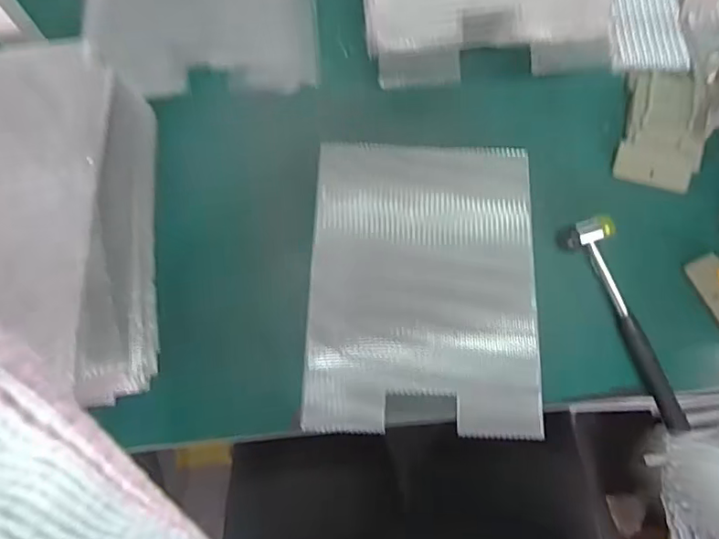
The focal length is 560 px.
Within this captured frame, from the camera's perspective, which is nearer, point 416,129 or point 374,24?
point 374,24

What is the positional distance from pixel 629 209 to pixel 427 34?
0.330m

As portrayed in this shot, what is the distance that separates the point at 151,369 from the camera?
58.5 centimetres

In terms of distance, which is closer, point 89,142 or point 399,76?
point 89,142

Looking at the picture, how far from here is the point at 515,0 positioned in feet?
2.007

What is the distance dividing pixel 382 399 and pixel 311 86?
0.395 metres

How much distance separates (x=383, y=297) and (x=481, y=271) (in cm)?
11.3

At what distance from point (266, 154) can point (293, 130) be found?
4.7 centimetres

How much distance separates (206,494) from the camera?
1172mm

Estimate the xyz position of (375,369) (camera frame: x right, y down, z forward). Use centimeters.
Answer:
(1.8, 10.6, 59.0)

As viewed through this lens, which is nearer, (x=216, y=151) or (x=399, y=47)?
(x=399, y=47)

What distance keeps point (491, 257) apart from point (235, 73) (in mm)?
383

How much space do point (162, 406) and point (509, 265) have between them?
0.421m

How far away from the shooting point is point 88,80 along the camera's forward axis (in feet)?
1.785

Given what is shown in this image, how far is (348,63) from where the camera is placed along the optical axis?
0.713m

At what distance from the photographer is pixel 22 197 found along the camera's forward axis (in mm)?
495

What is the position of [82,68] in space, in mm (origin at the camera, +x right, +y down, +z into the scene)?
(-270, -196, 548)

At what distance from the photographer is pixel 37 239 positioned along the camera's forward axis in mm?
479

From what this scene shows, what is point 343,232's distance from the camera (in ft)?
2.023

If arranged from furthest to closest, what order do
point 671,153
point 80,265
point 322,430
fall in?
point 671,153 > point 322,430 > point 80,265

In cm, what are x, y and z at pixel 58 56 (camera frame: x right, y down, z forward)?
(-29.1, -20.7, 54.5)

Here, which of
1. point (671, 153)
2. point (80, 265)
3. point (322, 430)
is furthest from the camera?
point (671, 153)

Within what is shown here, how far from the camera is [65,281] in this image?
0.470 meters
